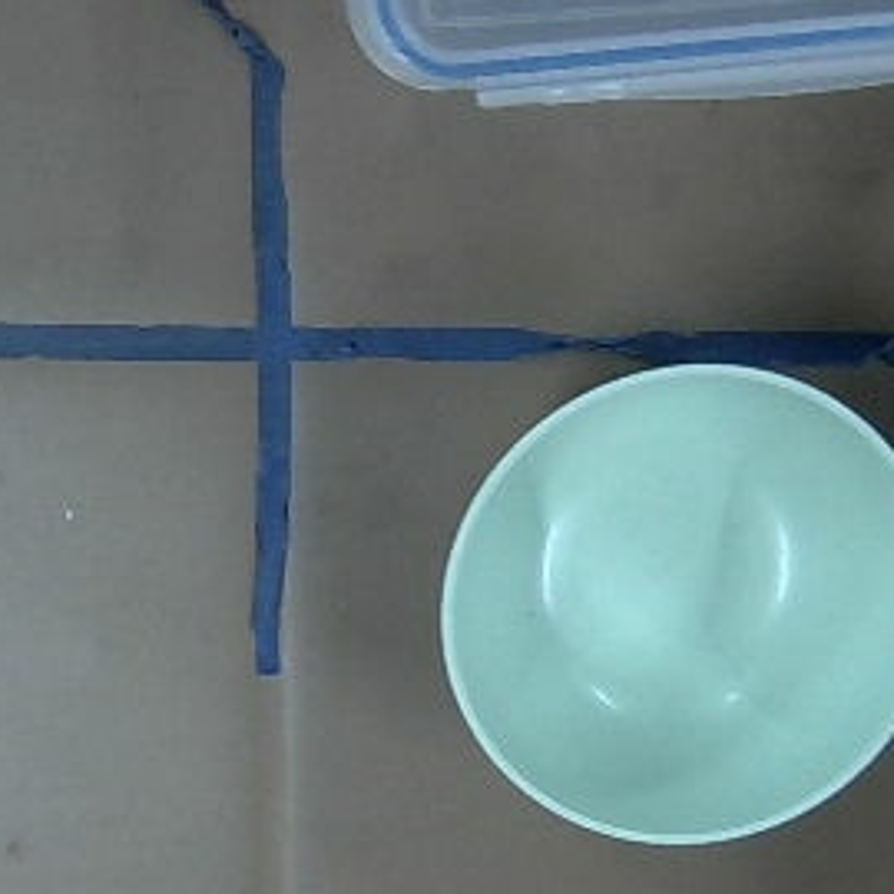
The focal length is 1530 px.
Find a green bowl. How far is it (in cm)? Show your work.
Pixel: (693, 571)
Endpoints: (690, 365), (690, 842)
Size in pixels = 842 - 365 = 477 px
Actual size ≈ 13.4 cm
Depth = focal length × actual size / size in pixels = 1530 × 13.4 / 477 = 43.0 cm
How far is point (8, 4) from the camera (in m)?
0.418
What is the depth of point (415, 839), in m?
0.488
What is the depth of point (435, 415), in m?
0.452
